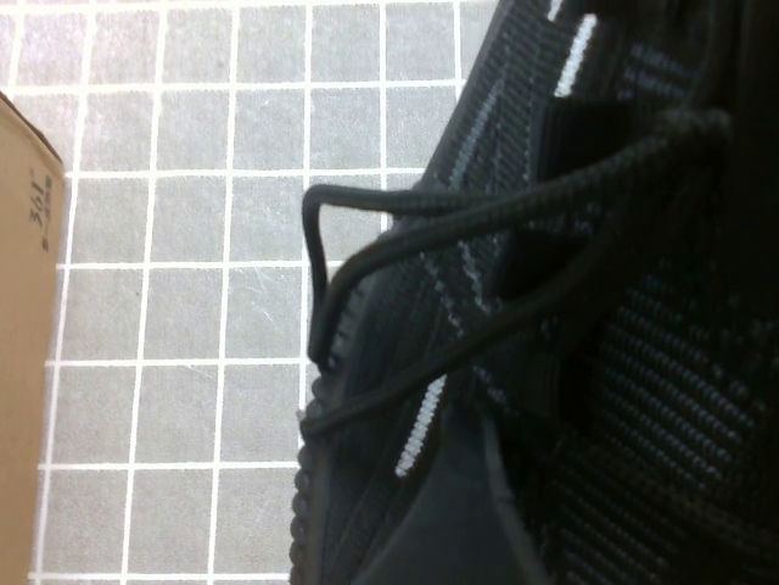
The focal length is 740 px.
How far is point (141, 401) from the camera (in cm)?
34.8
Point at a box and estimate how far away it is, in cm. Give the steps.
Pixel: (31, 165)
Endpoints: (32, 126), (32, 542)
Size in pixels = 542 - 126 = 416 px
Actual size ≈ 18.8 cm
Distance from the camera = focal length × actual size / size in pixels = 740 × 18.8 / 416 = 33.4 cm
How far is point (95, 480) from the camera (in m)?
0.341
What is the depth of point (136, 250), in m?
0.364
